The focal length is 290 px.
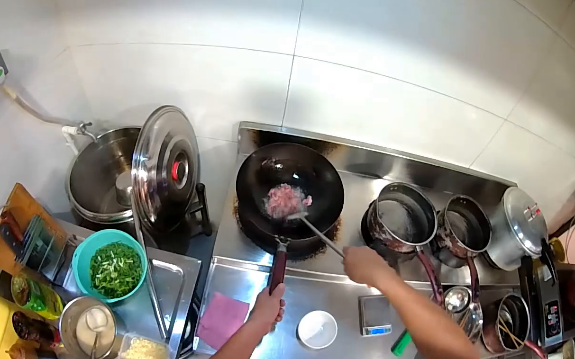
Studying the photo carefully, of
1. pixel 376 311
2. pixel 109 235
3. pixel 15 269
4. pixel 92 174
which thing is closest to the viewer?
pixel 15 269

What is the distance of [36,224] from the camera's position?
545mm

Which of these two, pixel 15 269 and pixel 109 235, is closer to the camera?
pixel 15 269

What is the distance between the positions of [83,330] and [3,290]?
1.665ft

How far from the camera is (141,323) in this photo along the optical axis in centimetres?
67.0

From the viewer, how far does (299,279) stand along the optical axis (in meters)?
0.866

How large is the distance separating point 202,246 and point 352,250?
3.932 feet

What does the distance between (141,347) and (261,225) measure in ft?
1.671

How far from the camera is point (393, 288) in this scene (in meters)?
0.457

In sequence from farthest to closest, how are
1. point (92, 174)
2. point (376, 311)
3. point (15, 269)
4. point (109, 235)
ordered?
point (92, 174) → point (376, 311) → point (109, 235) → point (15, 269)

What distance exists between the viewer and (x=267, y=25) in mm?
811

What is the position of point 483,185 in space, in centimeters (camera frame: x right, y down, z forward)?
(95.9, 1.9, 118.8)

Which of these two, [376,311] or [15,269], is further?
[376,311]

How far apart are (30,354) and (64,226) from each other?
17.34 inches

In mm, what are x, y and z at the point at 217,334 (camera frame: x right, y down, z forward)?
(-188, 439, 723)

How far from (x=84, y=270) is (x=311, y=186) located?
29.27 inches

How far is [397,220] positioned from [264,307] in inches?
24.55

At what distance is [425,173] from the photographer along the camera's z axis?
120.6 cm

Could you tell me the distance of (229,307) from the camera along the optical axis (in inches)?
29.90

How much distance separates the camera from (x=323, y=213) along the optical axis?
863 mm

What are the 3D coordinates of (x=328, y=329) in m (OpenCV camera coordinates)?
(0.129, 0.435, 0.766)

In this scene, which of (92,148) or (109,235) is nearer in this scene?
(109,235)

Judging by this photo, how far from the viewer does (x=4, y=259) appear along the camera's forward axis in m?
0.445
